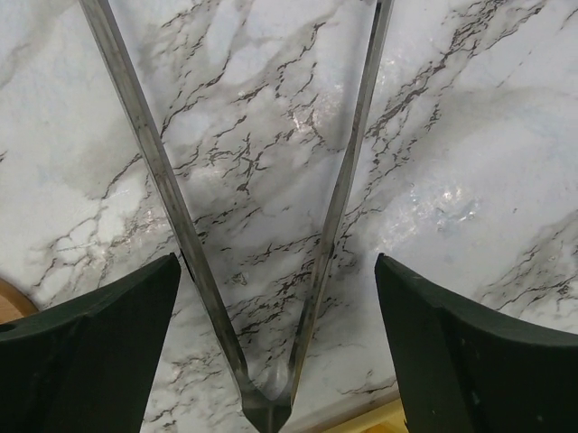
the yellow tray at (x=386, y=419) sideways distance from gripper (millimetres; use signs: + is right): 53
